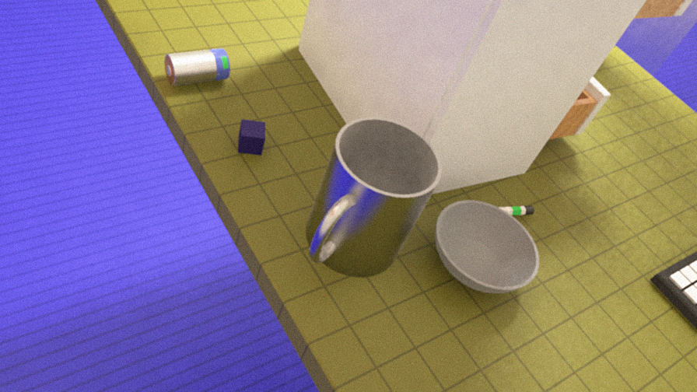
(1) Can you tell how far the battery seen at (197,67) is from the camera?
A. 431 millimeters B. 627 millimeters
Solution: B
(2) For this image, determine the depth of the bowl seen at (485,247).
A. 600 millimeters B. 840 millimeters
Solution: A
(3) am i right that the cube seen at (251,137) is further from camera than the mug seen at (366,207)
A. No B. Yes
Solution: B
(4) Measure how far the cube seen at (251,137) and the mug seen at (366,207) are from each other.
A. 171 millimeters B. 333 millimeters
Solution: A
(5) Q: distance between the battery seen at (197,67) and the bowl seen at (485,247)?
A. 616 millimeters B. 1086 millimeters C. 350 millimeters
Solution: C
